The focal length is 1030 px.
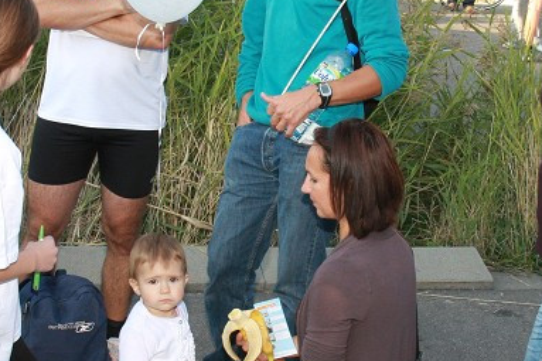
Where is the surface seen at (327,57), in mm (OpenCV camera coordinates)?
(201, -434, 3646)

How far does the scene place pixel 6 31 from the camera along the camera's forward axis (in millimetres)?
2679

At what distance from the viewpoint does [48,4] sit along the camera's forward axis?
371 centimetres

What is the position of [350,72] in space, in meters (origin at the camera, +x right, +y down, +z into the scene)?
(0.28, -0.38, 3.61)

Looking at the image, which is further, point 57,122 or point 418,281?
point 418,281

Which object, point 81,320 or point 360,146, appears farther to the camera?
point 81,320

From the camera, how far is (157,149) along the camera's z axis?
4.08 metres

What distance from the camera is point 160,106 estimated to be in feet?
13.0

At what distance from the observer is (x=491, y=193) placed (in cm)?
580

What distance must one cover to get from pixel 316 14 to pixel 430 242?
257 centimetres

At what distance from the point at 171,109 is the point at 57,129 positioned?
6.19 feet

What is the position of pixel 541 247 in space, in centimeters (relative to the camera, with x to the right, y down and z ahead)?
(94, 23, 354)

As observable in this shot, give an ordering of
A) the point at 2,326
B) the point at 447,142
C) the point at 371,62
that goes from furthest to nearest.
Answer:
the point at 447,142 → the point at 371,62 → the point at 2,326

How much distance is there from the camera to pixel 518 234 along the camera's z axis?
575cm

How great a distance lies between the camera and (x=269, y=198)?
3.82 m

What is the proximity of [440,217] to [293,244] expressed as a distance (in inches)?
100

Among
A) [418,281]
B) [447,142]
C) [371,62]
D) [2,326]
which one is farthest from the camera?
[447,142]

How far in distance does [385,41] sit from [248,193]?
748 millimetres

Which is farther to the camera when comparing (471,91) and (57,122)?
(471,91)

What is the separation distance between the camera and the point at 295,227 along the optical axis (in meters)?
3.68

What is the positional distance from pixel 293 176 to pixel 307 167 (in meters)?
0.60

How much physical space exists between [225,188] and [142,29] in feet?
2.18

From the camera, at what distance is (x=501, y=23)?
704 centimetres
